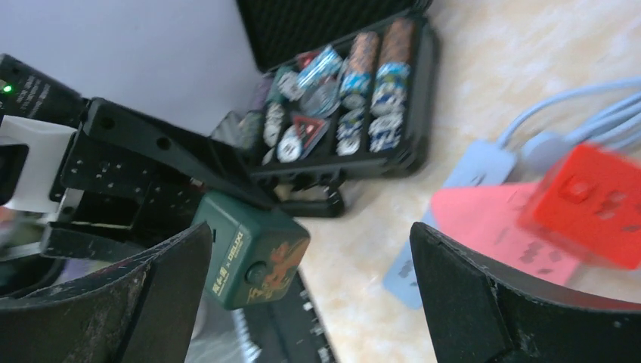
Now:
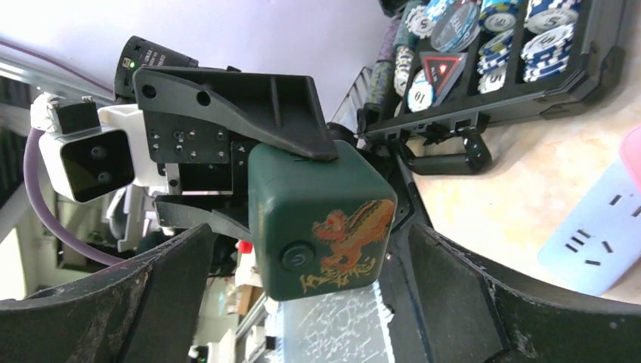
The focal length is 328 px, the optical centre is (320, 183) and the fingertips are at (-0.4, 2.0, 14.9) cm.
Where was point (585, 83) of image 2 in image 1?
[409, 157]
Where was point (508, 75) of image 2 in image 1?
[361, 143]
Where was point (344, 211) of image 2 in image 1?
[288, 243]
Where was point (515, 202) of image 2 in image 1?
[363, 241]
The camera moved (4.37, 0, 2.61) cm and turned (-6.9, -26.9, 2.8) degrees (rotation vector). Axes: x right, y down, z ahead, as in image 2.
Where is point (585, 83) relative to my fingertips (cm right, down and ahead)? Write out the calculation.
Match in image 1: (409, 157)
Lens distortion: small, but there's too little parallax to triangulate reliably
Estimated depth ≈ 23.4 cm
Right of the camera ≈ 19.2 cm
Down from the camera ≈ -7.3 cm
From the fingertips = (right, down, depth) - fingertips = (19.2, -7.3, 23.4) - (-0.4, 2.0, 14.9) = (19.6, -9.3, 8.5) cm
Is that point where the fingertips would close? no
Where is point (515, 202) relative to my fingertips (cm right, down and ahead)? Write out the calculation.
Match in image 1: (363, 241)
Lens distortion: small, but there's too little parallax to triangulate reliably
Estimated depth ≈ 31.2 cm
Right of the camera ≈ 18.8 cm
Down from the camera ≈ 1.8 cm
From the fingertips = (right, down, depth) - fingertips = (18.8, 1.8, 31.2) - (-0.4, 2.0, 14.9) = (19.2, -0.2, 16.3) cm
Is that point where the fingertips would close? no
